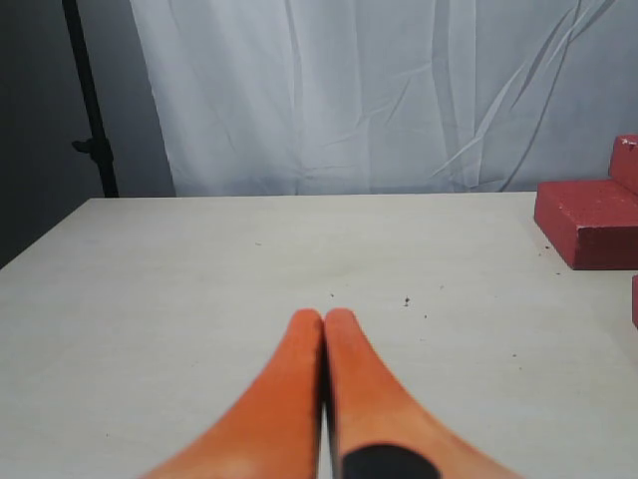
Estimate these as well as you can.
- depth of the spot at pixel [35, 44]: 0.723 meters.
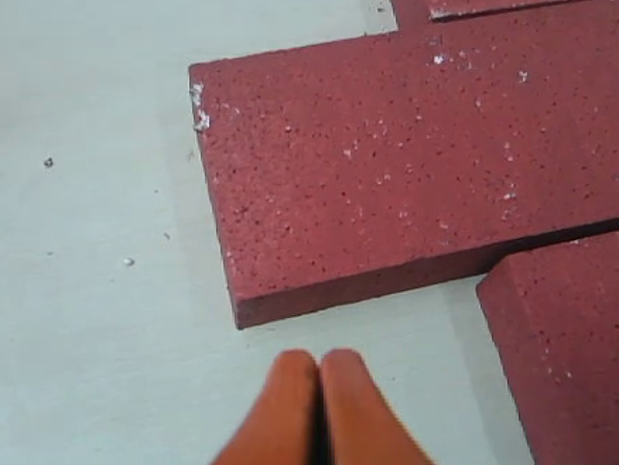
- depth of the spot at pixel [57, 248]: 0.342 meters.
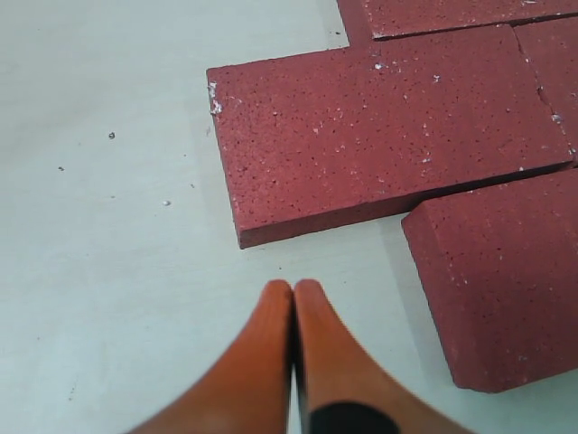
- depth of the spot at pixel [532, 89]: 0.325 meters.
